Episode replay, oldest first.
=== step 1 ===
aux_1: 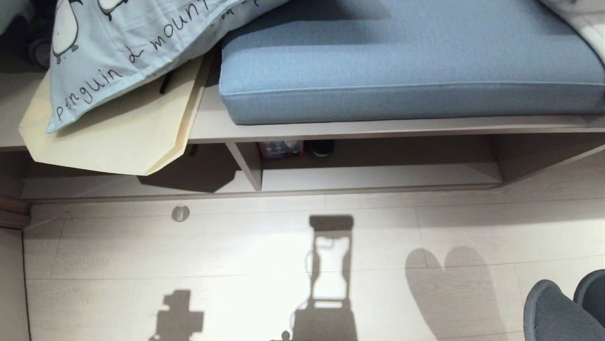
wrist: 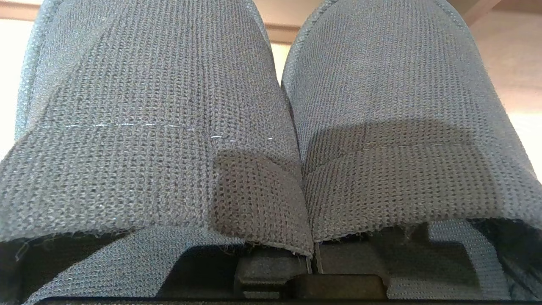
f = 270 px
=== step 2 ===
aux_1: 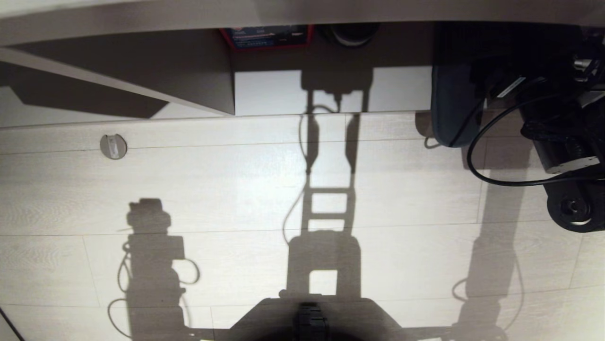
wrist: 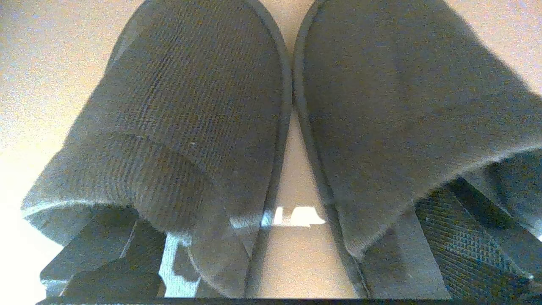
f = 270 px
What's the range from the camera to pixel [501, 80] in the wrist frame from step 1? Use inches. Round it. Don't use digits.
twenty-three inches
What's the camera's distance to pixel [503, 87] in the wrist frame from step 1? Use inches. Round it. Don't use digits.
twenty-three inches
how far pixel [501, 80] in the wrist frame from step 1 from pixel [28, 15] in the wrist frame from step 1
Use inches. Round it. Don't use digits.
forty-two inches
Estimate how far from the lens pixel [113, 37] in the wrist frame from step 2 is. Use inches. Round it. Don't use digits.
six inches
